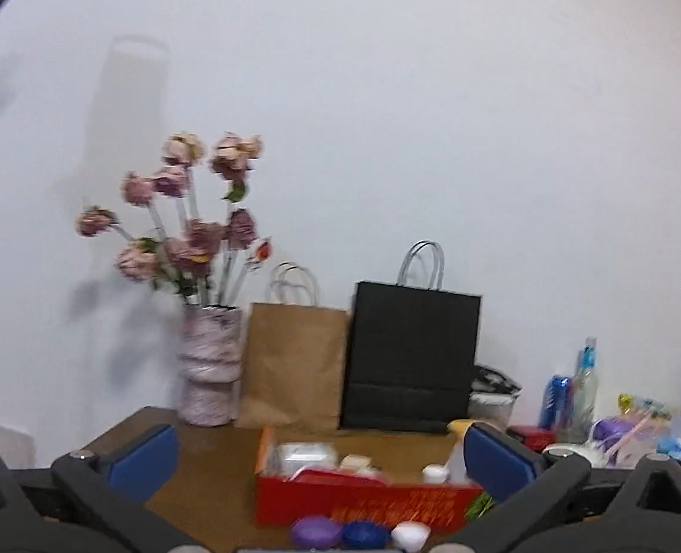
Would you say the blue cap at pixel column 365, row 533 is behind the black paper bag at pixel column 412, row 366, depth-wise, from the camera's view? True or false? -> False
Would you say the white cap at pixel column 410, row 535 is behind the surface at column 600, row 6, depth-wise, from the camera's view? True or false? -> False
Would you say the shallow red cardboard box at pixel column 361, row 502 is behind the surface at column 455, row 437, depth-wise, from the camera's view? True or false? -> False
